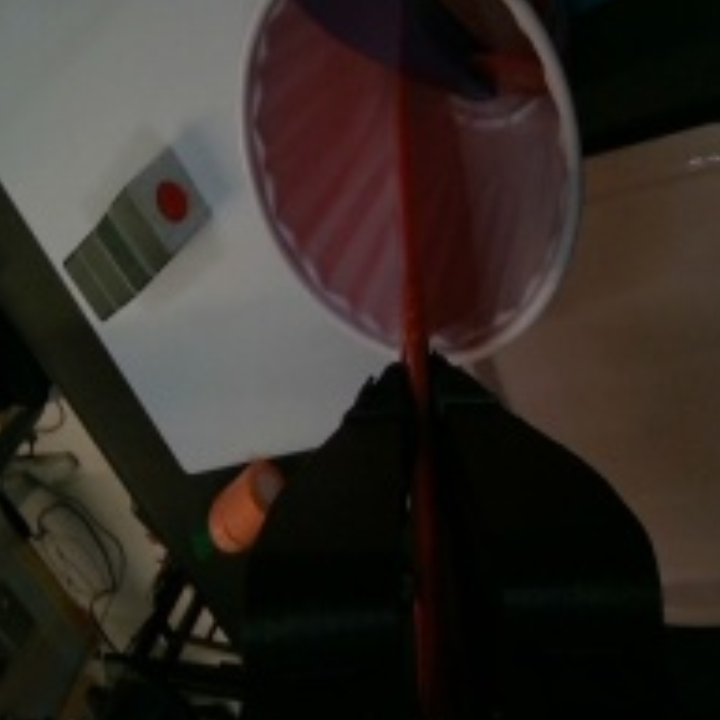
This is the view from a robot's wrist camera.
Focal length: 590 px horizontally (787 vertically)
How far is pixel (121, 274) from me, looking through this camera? 0.351 m
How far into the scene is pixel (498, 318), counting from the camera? 0.176 m
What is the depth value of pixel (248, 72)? 0.172 m
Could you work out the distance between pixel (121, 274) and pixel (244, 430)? 0.134 m
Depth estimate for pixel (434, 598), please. 0.101 m
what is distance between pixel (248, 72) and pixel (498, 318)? 0.093 m
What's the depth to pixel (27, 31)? 0.345 m
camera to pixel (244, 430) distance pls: 0.446 m
